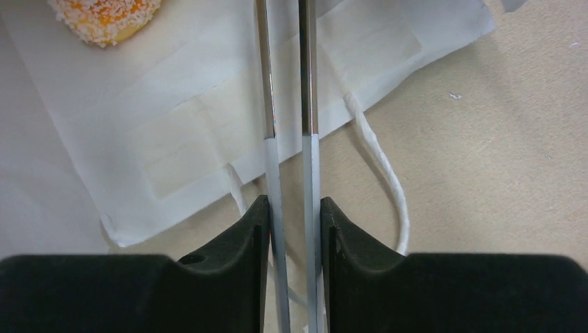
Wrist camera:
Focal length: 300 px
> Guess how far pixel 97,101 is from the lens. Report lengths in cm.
~17.3 cm.
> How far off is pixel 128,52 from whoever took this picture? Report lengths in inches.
~6.6 in.
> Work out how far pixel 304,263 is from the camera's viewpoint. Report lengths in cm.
~16.6 cm.
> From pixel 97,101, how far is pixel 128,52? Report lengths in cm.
~3.4 cm.
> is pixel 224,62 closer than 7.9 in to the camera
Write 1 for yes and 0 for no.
1
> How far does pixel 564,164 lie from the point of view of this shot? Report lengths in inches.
~5.8 in.
